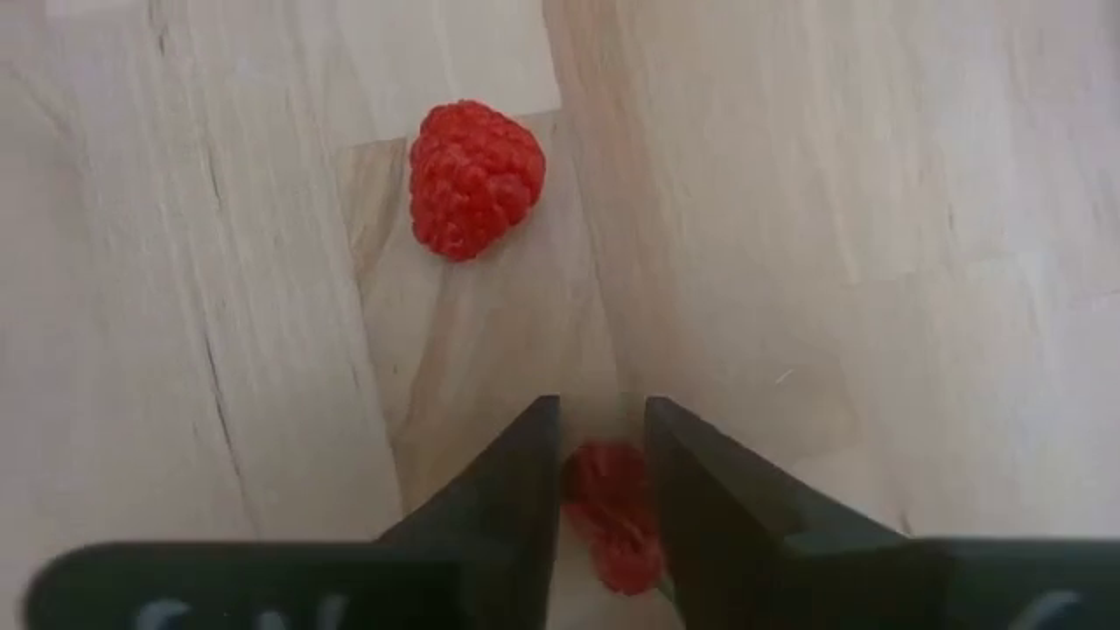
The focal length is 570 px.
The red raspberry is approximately 22mm in width.
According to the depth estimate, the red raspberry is 90mm from the camera.
